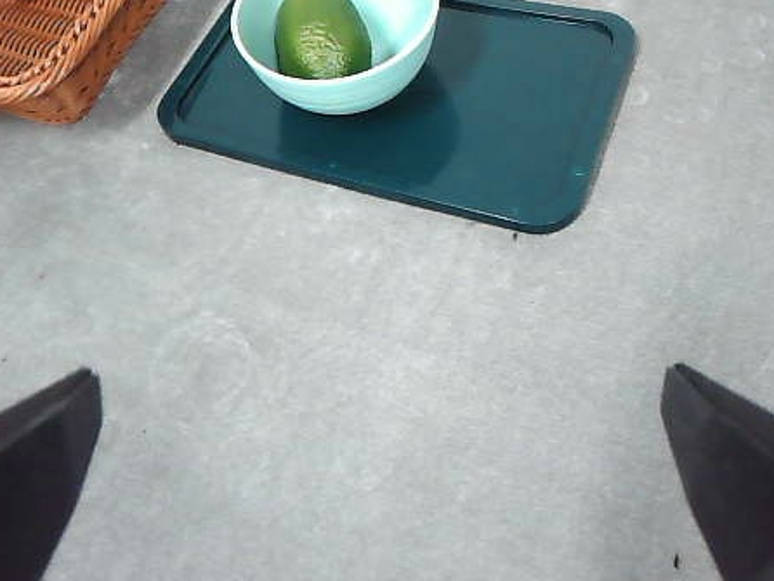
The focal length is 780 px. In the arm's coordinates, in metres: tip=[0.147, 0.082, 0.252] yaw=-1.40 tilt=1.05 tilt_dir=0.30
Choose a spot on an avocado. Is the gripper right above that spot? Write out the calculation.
Avocado: at (320, 30)
Spot straight below the gripper: below the picture
Offset right in the picture ≈ -0.073 m
Offset up in the picture ≈ 0.305 m
Picture right, in the arm's axes = (cos(yaw), sin(yaw)) = (cos(-1.40), sin(-1.40)) = (0.170, -0.985)
Picture up, in the arm's axes = (-sin(yaw), cos(yaw)) = (0.985, 0.170)
Move = offset right × picture right + offset up × picture up = -0.073 × (0.170, -0.985) + 0.305 × (0.985, 0.170) = (0.288, 0.124) m
Target = tip + move = (0.147, 0.082) + (0.288, 0.124) = (0.435, 0.206) m
Distance to move = √(0.288² + 0.124²) = 0.314 m
Lined up (within 0.02 m)? 0.314 ≥ 0.02, so no
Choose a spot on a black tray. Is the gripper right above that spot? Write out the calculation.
Black tray: at (524, 122)
Spot straight below the gripper: below the picture
Offset right in the picture ≈ 0.037 m
Offset up in the picture ≈ 0.263 m
Picture right, in the arm's axes = (cos(yaw), sin(yaw)) = (cos(-1.40), sin(-1.40)) = (0.170, -0.985)
Picture up, in the arm's axes = (-sin(yaw), cos(yaw)) = (0.985, 0.170)
Move = offset right × picture right + offset up × picture up = 0.037 × (0.170, -0.985) + 0.263 × (0.985, 0.170) = (0.265, 0.008) m
Target = tip + move = (0.147, 0.082) + (0.265, 0.008) = (0.412, 0.090) m
Distance to move = √(0.265² + 0.008²) = 0.265 m
Lined up (within 0.02 m)? 0.265 ≥ 0.02, so no
